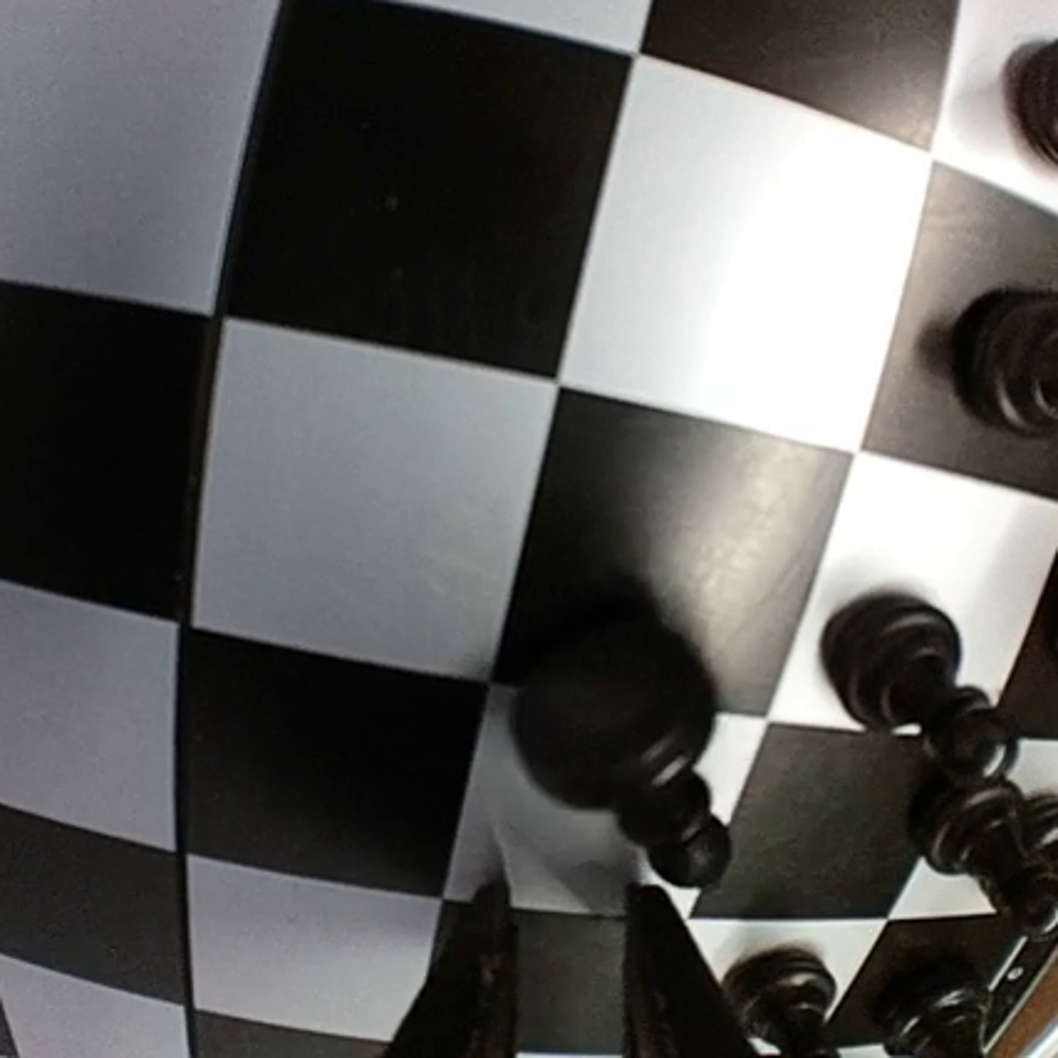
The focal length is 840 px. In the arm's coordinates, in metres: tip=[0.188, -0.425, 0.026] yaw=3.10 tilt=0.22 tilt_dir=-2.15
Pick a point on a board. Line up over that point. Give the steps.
Board: at (303, 283)
Spot straight below the gripper: (572, 911)
Offset right in the image ≈ -0.026 m
Offset up in the image ≈ 0.074 m
Image right, in the arm's axes = (cos(yaw), sin(yaw)) = (cos(3.10), sin(3.10)) = (-0.999, 0.042)
Image up, in the arm's axes = (-sin(yaw), cos(yaw)) = (-0.042, -0.999)
Move = offset right × image right + offset up × image up = -0.026 × (-0.999, 0.042) + 0.074 × (-0.042, -0.999) = (0.023, -0.075) m
New position = tip + move = (0.188, -0.425) + (0.023, -0.075) = (0.211, -0.500) m
Length of the move = √(0.023² + (-0.075)²) = 0.078 m
Lined up before moving (within 0.02 m)? 0.078 ≥ 0.02, so no
